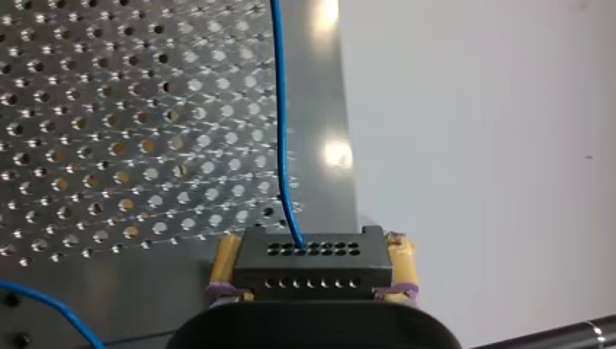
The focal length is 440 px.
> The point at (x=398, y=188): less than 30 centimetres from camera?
nope
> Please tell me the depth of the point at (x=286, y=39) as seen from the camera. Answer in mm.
approximately 328 millimetres
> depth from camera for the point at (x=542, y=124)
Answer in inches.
approximately 15.4 inches
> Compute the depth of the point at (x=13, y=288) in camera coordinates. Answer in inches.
approximately 11.9 inches
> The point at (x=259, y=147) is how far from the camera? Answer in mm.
approximately 332 millimetres
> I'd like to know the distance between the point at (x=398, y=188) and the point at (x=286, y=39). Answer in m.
approximately 0.147 metres
